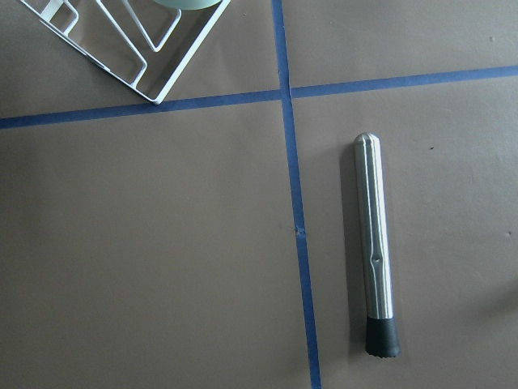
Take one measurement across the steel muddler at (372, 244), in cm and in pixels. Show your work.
True size ≈ 20.9 cm
Endpoints: (362, 134), (383, 357)
Apparent size = √((383 − 362)² + (357 − 134)²) = 224 px
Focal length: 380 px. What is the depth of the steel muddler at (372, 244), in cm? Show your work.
Depth = focal length × true size ÷ apparent size = 380 × 20.9 ÷ 224 = 35.5 cm
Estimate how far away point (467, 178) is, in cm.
36.8
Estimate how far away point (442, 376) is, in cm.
37.3
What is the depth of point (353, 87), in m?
0.363
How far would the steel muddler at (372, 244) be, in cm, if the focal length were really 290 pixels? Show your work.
Depth = focal length × true size ÷ apparent size = 290 × 20.9 ÷ 224 = 27.1 cm
